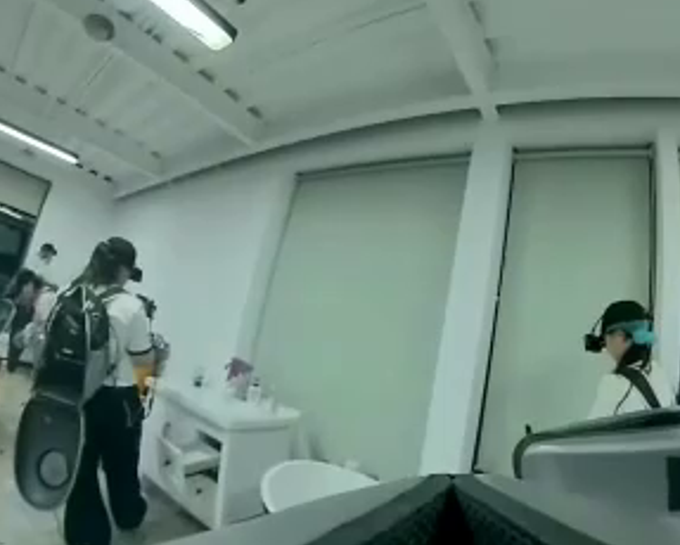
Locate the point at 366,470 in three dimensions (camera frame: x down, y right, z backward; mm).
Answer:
(1125, 104, -1883)

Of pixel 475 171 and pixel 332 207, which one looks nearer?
pixel 475 171

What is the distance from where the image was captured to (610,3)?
42.41 inches

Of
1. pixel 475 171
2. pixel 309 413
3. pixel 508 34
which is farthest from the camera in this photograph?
pixel 309 413

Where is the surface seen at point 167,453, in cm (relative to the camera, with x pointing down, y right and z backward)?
(87.8, -91.1, -169.1)

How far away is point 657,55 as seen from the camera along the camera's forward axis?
115.4cm

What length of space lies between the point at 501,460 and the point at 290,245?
2088mm

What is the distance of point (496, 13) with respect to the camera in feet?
4.626

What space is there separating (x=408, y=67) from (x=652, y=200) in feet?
5.103

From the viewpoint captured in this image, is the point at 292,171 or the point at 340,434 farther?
the point at 292,171

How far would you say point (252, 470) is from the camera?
5.986 feet

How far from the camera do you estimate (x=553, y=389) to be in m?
1.422

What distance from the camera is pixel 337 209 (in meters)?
2.637

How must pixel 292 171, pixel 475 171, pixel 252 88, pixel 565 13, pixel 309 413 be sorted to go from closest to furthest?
pixel 565 13
pixel 475 171
pixel 309 413
pixel 252 88
pixel 292 171

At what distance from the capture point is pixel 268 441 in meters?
1.900

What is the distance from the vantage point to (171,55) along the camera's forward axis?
2309mm

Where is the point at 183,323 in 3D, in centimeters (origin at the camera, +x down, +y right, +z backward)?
(41.8, -136.1, -312.2)

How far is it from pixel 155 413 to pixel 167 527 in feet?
2.259

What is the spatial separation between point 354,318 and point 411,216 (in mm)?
737

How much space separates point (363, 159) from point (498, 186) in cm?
109.3

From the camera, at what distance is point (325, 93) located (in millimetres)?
2397

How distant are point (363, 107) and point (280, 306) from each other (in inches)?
58.59
